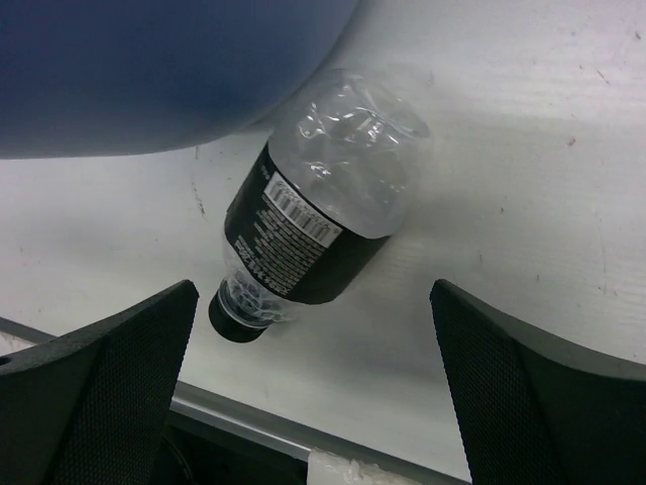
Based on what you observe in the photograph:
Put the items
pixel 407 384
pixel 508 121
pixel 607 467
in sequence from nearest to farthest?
pixel 607 467 → pixel 508 121 → pixel 407 384

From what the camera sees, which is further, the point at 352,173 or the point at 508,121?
the point at 508,121

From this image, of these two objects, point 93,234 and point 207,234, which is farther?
point 93,234

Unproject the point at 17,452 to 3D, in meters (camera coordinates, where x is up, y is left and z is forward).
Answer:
(-0.034, 0.052, 0.065)

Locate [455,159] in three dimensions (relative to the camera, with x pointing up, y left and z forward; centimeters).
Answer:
(3.7, -5.4, 16.9)

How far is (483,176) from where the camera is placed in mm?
166

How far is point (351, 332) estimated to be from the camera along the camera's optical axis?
0.663ft

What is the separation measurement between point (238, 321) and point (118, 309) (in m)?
0.131

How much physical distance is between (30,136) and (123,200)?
0.158m

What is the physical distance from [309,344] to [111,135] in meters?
0.139

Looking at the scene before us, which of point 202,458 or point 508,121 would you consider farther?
point 202,458

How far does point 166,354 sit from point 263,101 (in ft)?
0.319

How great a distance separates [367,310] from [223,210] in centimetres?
9.7

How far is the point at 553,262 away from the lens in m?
0.161

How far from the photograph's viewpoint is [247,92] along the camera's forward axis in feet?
0.444

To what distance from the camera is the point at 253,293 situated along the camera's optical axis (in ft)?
0.528

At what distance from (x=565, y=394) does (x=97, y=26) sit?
113 mm

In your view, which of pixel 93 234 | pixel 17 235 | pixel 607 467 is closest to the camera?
pixel 607 467

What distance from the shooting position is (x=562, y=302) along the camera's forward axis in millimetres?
162

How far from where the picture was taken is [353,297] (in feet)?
0.651

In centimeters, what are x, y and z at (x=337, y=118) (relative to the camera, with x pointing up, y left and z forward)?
(4.3, -0.3, 13.5)

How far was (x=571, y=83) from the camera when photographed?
149 mm

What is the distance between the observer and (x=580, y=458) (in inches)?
2.63
